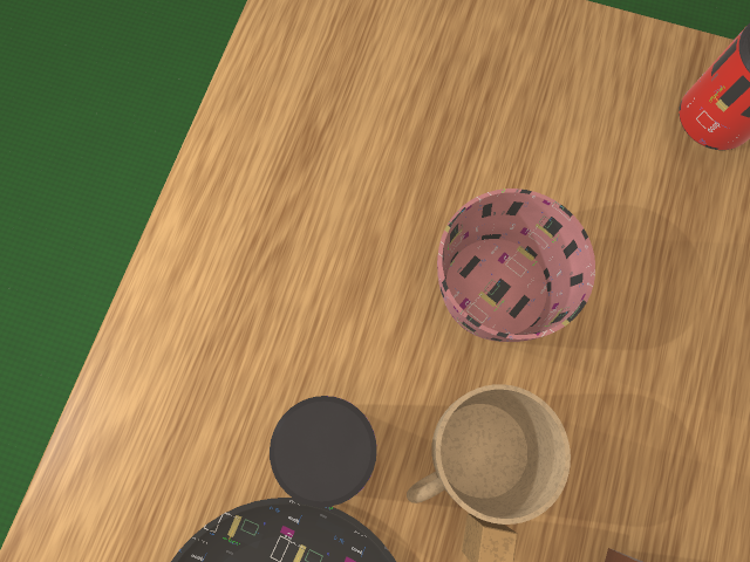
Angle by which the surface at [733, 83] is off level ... 90 degrees
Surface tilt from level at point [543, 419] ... 88 degrees
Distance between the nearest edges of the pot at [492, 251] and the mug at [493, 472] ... 3.6 cm
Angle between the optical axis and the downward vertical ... 15 degrees
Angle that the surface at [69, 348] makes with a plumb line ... 90 degrees
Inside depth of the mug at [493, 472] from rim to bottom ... 8.7 cm
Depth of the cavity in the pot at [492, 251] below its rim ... 8.1 cm
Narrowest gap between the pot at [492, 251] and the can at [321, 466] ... 10.6 cm
